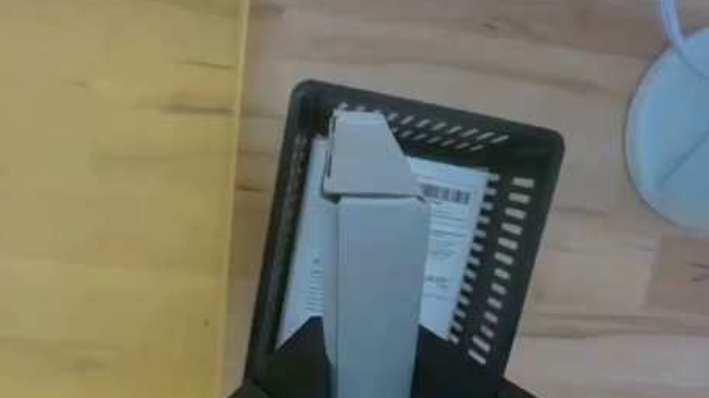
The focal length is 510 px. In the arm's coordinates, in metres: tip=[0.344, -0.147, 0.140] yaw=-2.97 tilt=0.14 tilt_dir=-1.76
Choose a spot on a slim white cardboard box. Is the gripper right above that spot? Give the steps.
Slim white cardboard box: pixel (375, 244)
Spot straight below the gripper: (362, 334)
Gap right in the picture ~ -0.003 m
Gap up in the picture ~ 0.026 m
Picture right, in the arm's axes = (cos(yaw), sin(yaw)) = (cos(-2.97), sin(-2.97)) = (-0.985, -0.171)
Picture up, in the arm's axes = (-sin(yaw), cos(yaw)) = (0.171, -0.985)
Move = gap right * picture right + gap up * picture up = -0.003 * (-0.985, -0.171) + 0.026 * (0.171, -0.985) = (0.007, -0.025) m
New position = tip + move = (0.344, -0.147) + (0.007, -0.025) = (0.351, -0.172) m
Length of the move = sqrt(0.007**2 + (-0.025)**2) = 0.026 m
Lined up (within 0.02 m)? 0.026 >= 0.02, so no
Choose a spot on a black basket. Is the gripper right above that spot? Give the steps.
Black basket: pixel (444, 135)
Spot straight below the gripper: (362, 334)
Gap right in the picture ~ 0.054 m
Gap up in the picture ~ 0.041 m
Picture right, in the arm's axes = (cos(yaw), sin(yaw)) = (cos(-2.97), sin(-2.97)) = (-0.985, -0.171)
Picture up, in the arm's axes = (-sin(yaw), cos(yaw)) = (0.171, -0.985)
Move = gap right * picture right + gap up * picture up = 0.054 * (-0.985, -0.171) + 0.041 * (0.171, -0.985) = (-0.046, -0.050) m
New position = tip + move = (0.344, -0.147) + (-0.046, -0.050) = (0.298, -0.197) m
Length of the move = sqrt((-0.046)**2 + (-0.050)**2) = 0.068 m
Lined up (within 0.02 m)? 0.068 >= 0.02, so no
